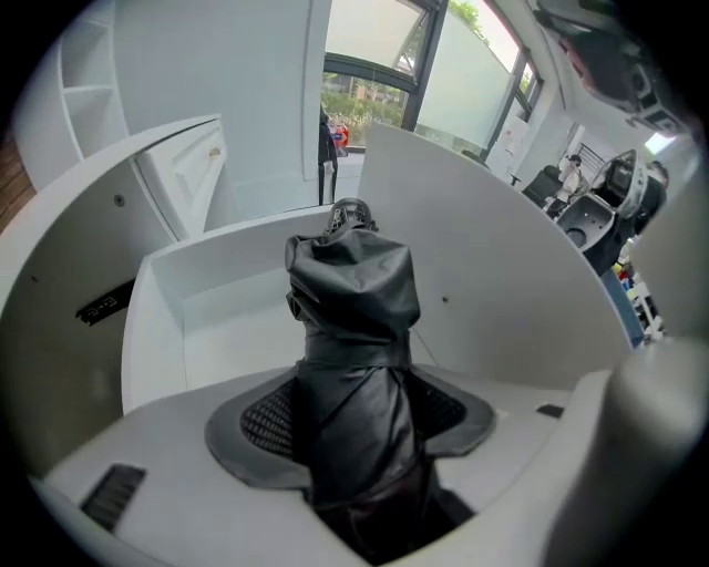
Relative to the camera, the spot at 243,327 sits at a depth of 17.2 centimeters.
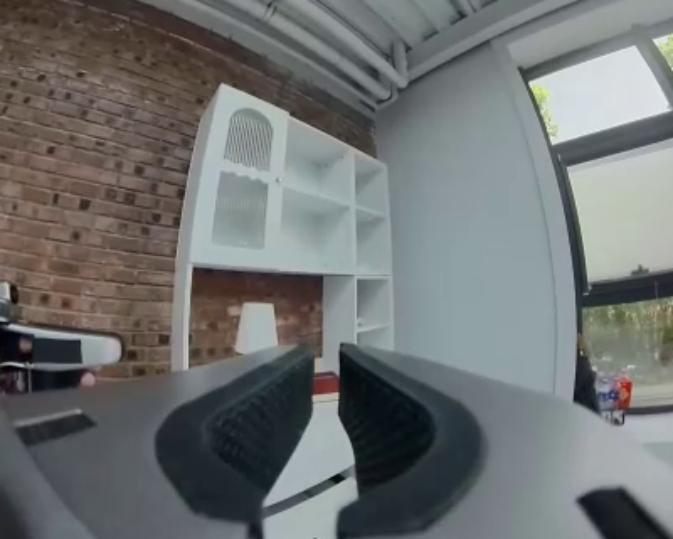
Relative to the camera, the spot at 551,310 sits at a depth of 104.4 centimeters.
